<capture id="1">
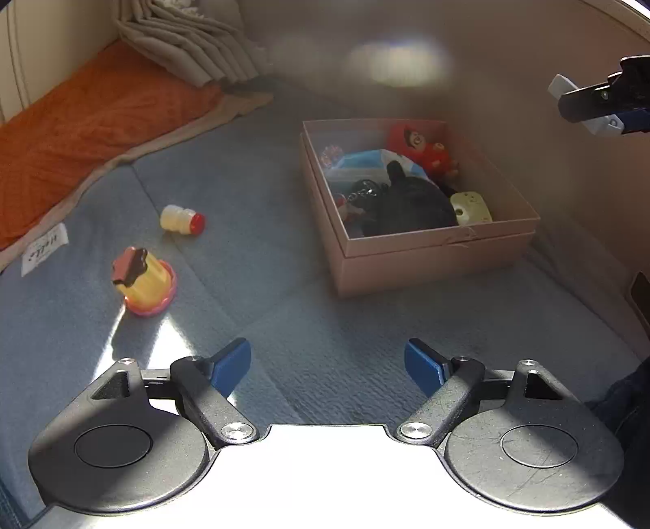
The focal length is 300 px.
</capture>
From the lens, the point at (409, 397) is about nineteen centimetres away.
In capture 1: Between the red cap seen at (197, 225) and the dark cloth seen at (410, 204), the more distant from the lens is the red cap.
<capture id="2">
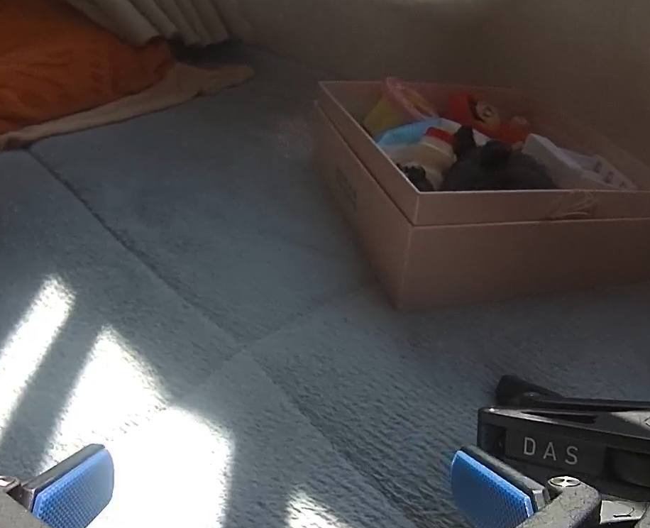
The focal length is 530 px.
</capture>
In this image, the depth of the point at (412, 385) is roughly twenty-two centimetres.
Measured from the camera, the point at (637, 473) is twelve centimetres away.
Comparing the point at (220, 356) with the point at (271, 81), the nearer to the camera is the point at (220, 356).
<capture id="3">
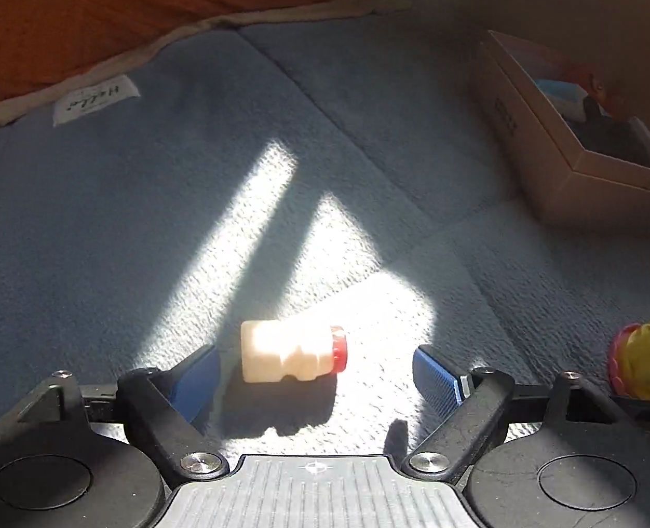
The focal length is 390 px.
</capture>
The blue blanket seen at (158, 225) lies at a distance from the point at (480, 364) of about nineteen centimetres.
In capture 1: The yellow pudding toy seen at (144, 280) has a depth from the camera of twenty-one centimetres.
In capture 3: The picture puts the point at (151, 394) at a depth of eight centimetres.
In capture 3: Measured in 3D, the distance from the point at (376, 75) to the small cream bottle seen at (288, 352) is twenty-nine centimetres.
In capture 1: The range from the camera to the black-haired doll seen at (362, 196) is twenty-seven centimetres.
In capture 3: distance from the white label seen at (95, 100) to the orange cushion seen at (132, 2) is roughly fifteen centimetres
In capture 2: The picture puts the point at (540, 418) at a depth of fifteen centimetres.
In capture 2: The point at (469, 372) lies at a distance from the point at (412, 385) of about three centimetres.
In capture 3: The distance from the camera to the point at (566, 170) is twenty centimetres.
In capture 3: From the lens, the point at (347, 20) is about forty-two centimetres away.
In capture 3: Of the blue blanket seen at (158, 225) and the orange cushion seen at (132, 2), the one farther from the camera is the orange cushion.
